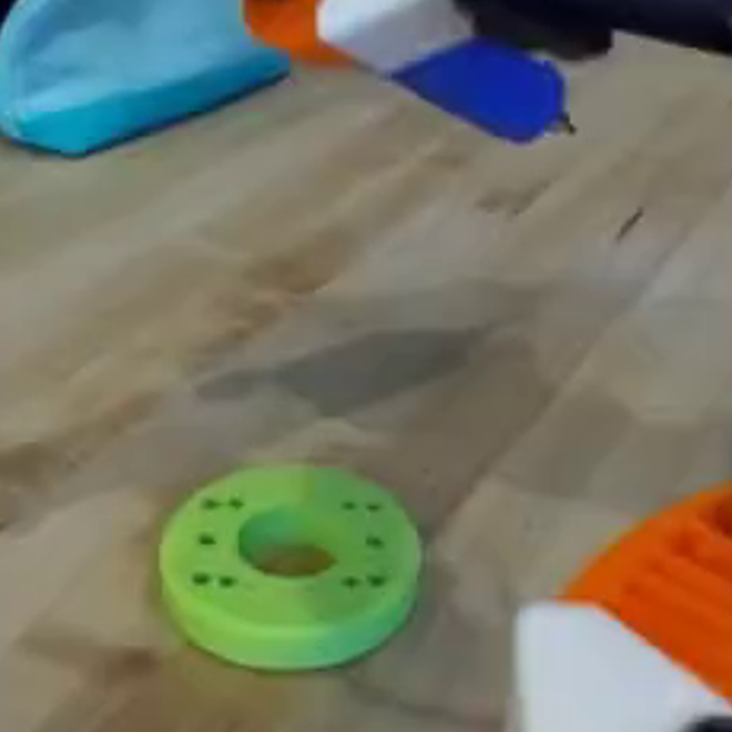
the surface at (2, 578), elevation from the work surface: 0.0 inches
